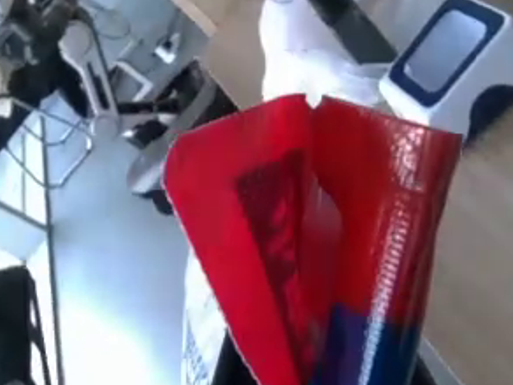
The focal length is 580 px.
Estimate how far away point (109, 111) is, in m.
2.13
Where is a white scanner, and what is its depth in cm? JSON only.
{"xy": [468, 67], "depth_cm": 46.3}
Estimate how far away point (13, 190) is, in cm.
368.2
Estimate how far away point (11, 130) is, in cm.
316.6
